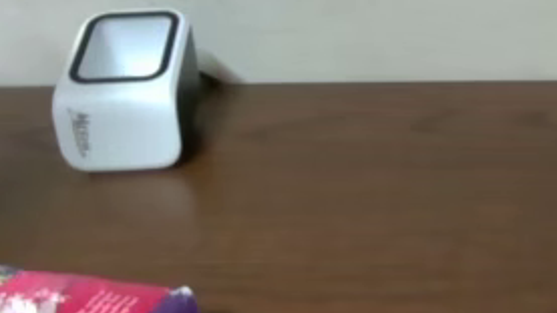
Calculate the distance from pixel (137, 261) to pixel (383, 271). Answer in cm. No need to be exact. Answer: I'd say 15 cm.
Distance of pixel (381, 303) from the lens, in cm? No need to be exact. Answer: 35 cm from the camera.
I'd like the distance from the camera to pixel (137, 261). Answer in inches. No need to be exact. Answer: Pixel (137, 261) sits about 16 in away.
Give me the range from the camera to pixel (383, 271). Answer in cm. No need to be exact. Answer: Roughly 37 cm.
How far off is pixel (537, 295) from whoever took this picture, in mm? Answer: 333 mm, roughly.
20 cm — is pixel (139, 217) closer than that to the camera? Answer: No.
